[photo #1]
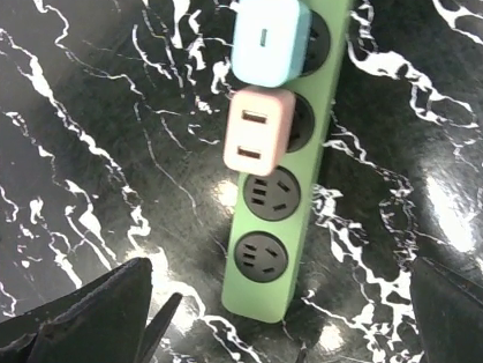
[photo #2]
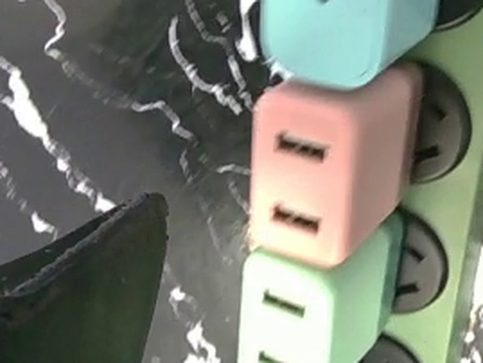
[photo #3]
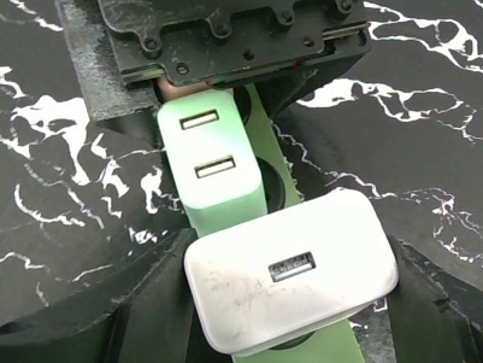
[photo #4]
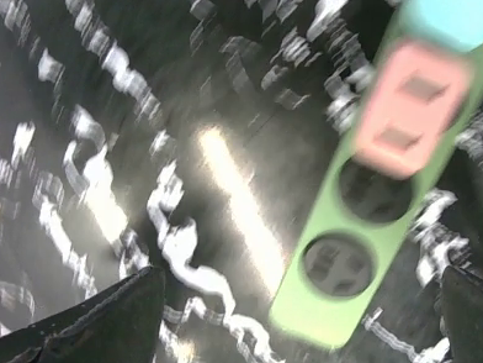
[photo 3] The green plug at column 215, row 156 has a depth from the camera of 6 in.
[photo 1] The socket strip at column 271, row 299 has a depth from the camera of 12 in.
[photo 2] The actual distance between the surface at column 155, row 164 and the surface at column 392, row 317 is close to 4 in.
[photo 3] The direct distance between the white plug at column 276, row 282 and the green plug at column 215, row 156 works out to 2 in.
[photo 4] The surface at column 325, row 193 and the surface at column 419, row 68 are 3 in apart.
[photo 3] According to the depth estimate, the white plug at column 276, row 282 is 5 in from the camera.
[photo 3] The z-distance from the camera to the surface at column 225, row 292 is 5 in.
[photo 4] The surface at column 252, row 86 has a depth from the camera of 10 in.
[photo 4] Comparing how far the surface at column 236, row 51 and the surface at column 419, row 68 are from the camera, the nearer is the surface at column 419, row 68.
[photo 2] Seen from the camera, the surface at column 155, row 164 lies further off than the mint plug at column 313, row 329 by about 4 in.
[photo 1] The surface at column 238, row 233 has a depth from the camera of 12 in.
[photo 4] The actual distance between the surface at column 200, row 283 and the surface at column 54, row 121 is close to 5 in.
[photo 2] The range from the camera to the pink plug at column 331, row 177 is 6 in.
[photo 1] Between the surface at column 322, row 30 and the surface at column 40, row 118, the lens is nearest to the surface at column 322, row 30.
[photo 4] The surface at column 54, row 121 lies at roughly 11 in from the camera.
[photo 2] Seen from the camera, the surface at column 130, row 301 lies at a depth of 5 in.
